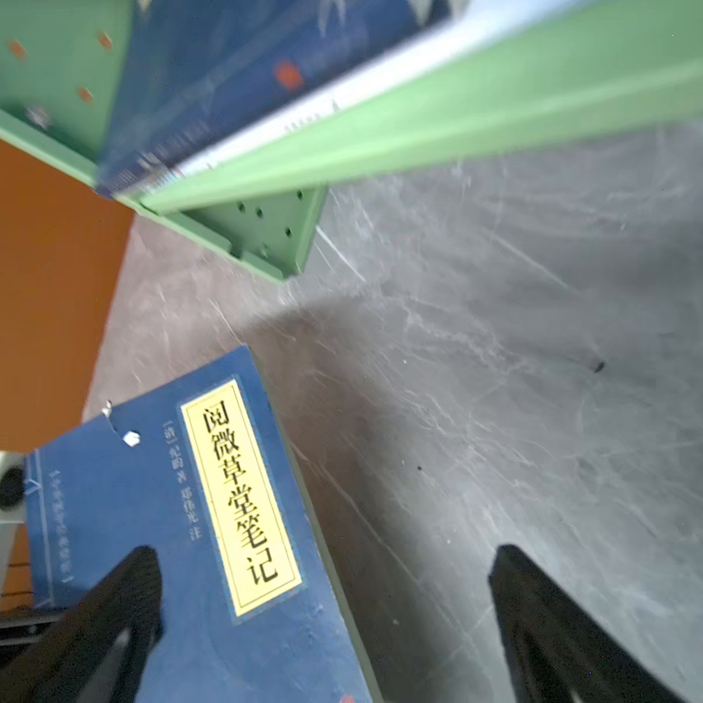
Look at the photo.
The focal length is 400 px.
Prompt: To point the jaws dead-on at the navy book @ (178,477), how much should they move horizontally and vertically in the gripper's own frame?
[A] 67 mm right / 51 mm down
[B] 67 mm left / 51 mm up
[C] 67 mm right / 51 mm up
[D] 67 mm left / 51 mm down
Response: D

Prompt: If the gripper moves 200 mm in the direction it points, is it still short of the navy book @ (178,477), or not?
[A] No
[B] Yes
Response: A

